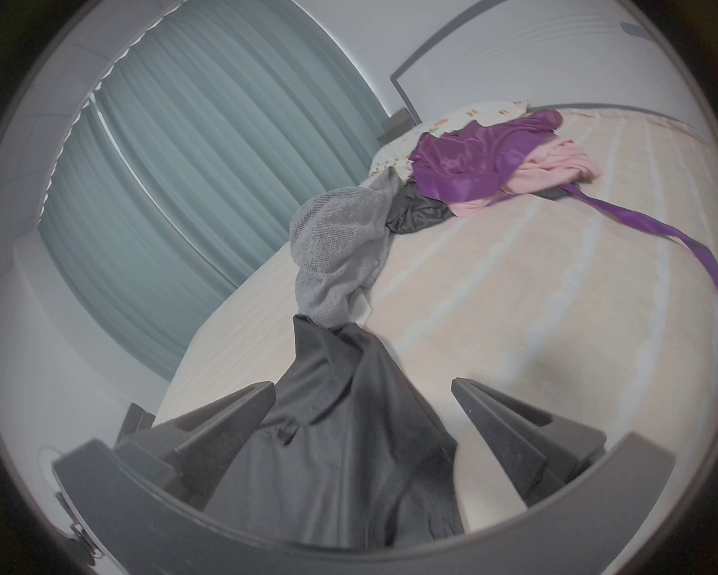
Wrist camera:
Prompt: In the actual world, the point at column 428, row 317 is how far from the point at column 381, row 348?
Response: approximately 0.051 m

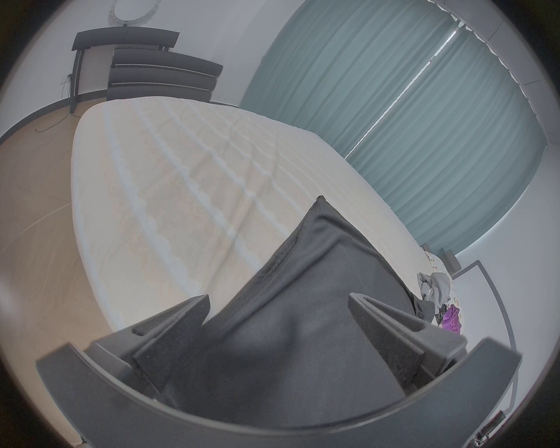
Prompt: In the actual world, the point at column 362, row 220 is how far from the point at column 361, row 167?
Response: approximately 1.235 m

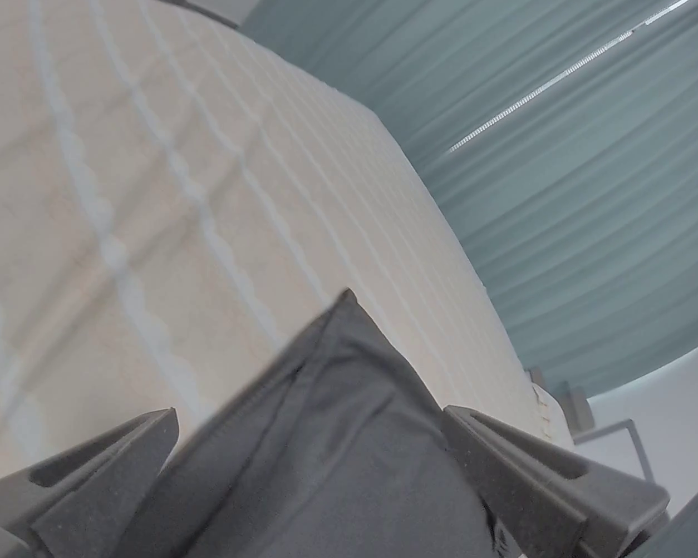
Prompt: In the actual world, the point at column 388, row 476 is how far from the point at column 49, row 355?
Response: approximately 0.256 m

